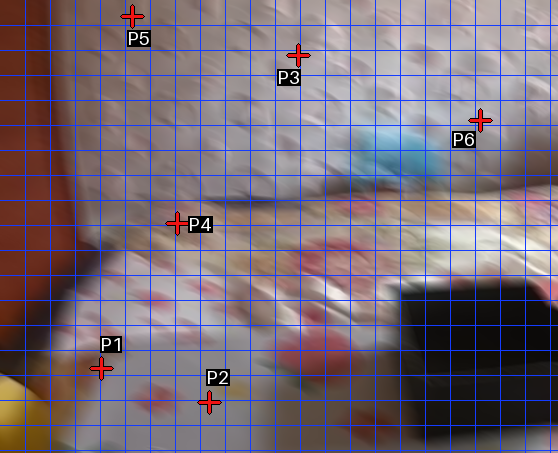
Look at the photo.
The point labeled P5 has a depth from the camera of 7 ft.
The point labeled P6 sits 7 ft from the camera.
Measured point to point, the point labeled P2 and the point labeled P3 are 6 ft apart.
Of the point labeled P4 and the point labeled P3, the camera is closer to the point labeled P4.
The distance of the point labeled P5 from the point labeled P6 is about 5 ft.
